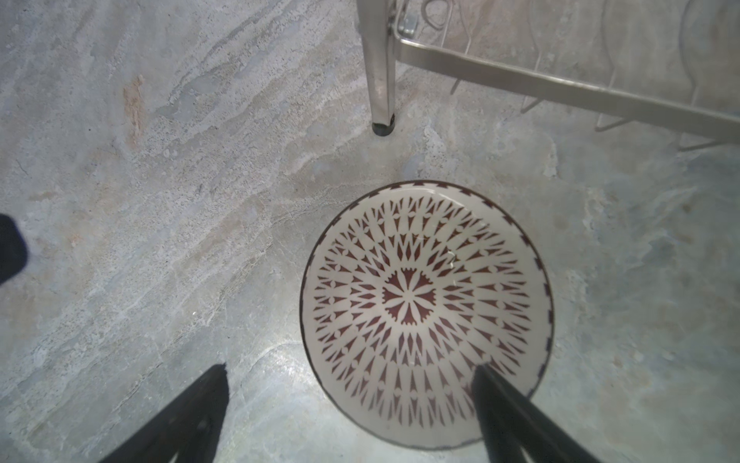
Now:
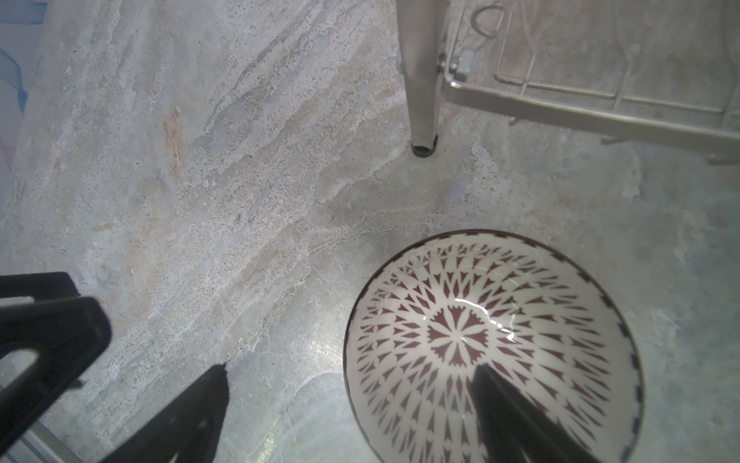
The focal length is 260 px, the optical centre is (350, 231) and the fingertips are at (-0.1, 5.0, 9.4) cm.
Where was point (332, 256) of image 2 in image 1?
[295, 226]
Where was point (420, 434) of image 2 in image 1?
[388, 392]
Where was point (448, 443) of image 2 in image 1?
[414, 393]
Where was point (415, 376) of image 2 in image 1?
[369, 334]
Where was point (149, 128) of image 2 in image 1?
[106, 95]
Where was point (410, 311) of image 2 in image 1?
[366, 273]
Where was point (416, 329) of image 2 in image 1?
[371, 290]
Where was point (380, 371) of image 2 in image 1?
[342, 341]
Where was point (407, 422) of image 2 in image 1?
[375, 384]
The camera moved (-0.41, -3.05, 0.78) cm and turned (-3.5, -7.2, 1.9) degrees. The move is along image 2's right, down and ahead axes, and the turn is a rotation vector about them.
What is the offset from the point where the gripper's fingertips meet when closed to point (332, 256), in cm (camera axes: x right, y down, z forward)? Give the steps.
Match in image 1: (295, 226)
Lens distortion: small
Without the rotation = (295, 226) rotated by (3.5, 7.2, -1.9) degrees = (328, 212)
Disparity in y = 212 − 256 = -44 px
Pixels from centre = 212 − 231 = -19 px
Depth = (focal length × move down − pixels from centre × move ahead) / disparity = (260 × (-3.05) − (-19) × 0.78) / (-44) = (-793 − (-14.82)) / (-44) = -778.18 / (-44) = 17.7 cm
Right of the camera = (x − centre x) × depth / focal length = (332 − 350) × 17.7 / 260 = -1.2 cm
Down from the camera = (y − centre y) × depth / focal length = (256 − 231) × 17.7 / 260 = 1.7 cm
From the fingertips = (right, down, depth) − fingertips = (-1.2, 1.7, 17.7) − (-0.1, 5.0, 9.4) = (-1.1, -3.3, 8.3) cm
If I closed now, would that point be between the fingertips? no
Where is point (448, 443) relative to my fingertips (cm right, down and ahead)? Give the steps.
Match in image 1: (414, 393)
Lens distortion: small
Without the rotation = (414, 393) rotated by (3.5, 7.2, -1.9) degrees = (452, 375)
Disparity in y = 375 − 443 = -68 px
Pixels from centre = 375 − 231 = 144 px
Depth = (focal length × move down − pixels from centre × move ahead) / disparity = (260 × (-3.05) − 144 × 0.78) / (-68) = (-793 − 112.32) / (-68) = -905.32 / (-68) = 13.3 cm
Right of the camera ≈ 5.1 cm
Down from the camera ≈ 10.2 cm
From the fingertips = (right, down, depth) − fingertips = (5.1, 10.2, 13.3) − (-0.1, 5.0, 9.4) = (5.2, 5.2, 3.9) cm
If I closed now, would that point be between the fingertips? no
